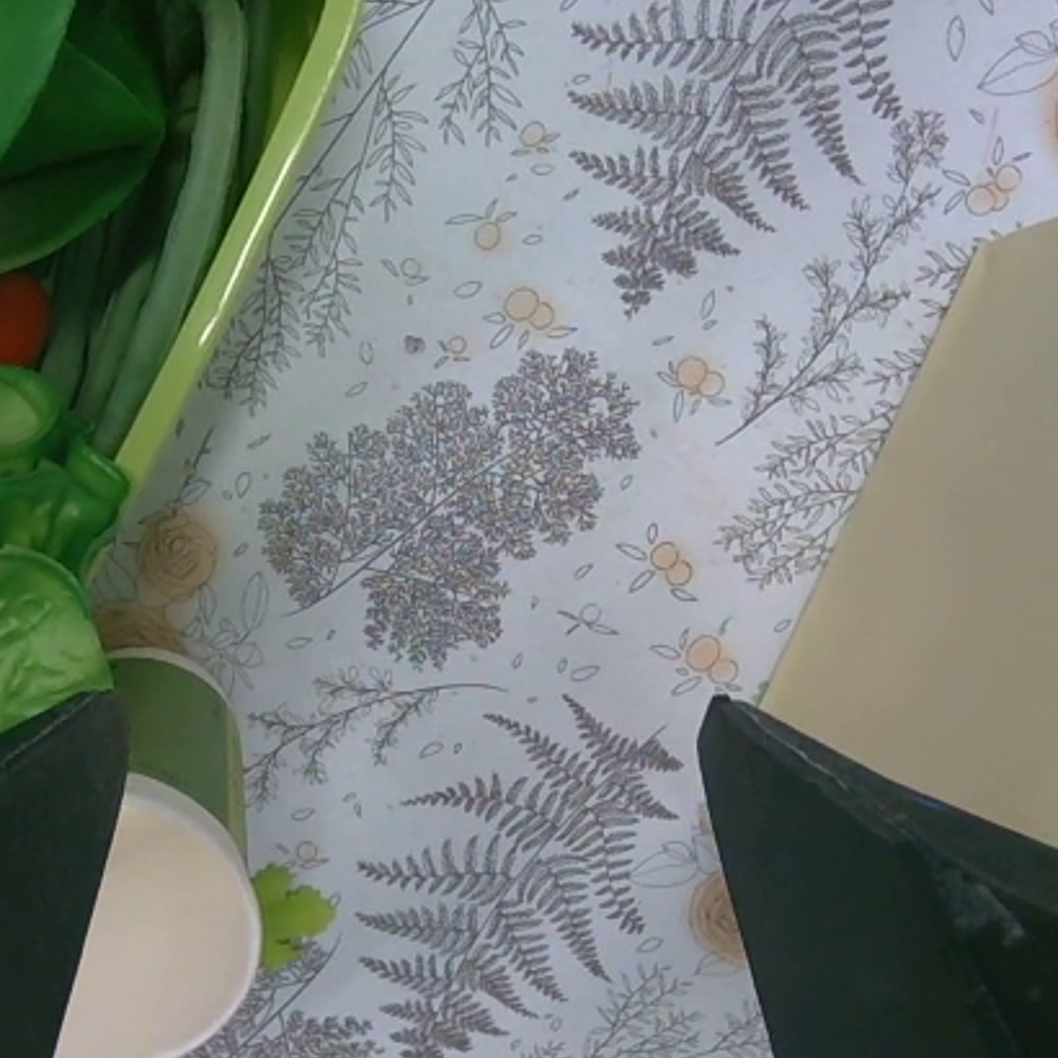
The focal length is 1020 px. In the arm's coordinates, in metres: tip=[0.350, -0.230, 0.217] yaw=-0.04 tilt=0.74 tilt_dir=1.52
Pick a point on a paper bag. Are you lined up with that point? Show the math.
Paper bag: pixel (1030, 638)
Spot straight below the gripper: (415, 571)
Error right in the image ≈ 0.138 m
Error up in the image ≈ 0.000 m
Image right, in the arm's axes = (cos(yaw), sin(yaw)) = (cos(-0.04), sin(-0.04)) = (0.999, -0.040)
Image up, in the arm's axes = (-sin(yaw), cos(yaw)) = (0.040, 0.999)
Move = error right × image right + error up × image up = 0.138 × (0.999, -0.040) + 0.000 × (0.040, 0.999) = (0.138, -0.006) m
Target = tip + move = (0.350, -0.230) + (0.138, -0.006) = (0.488, -0.236) m
Distance to move = √(0.138² + (-0.006)²) = 0.138 m
Lined up (within 0.02 m)? 0.138 ≥ 0.02, so no
